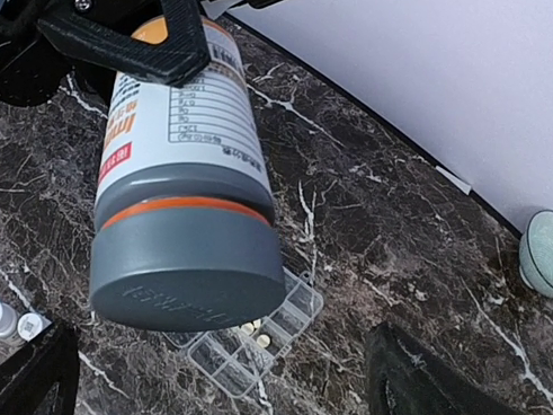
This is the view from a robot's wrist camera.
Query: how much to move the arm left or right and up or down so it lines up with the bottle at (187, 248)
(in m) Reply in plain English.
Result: About 0.008 m to the left and 0.032 m up.
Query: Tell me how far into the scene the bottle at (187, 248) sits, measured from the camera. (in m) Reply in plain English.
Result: Estimated at 0.084 m.
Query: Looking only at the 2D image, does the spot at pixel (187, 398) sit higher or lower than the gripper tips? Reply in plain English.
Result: In the 2D image, the spot at pixel (187, 398) appears lower than the gripper tips.
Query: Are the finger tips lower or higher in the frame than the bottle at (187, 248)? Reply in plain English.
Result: The finger tips are lower in the frame.
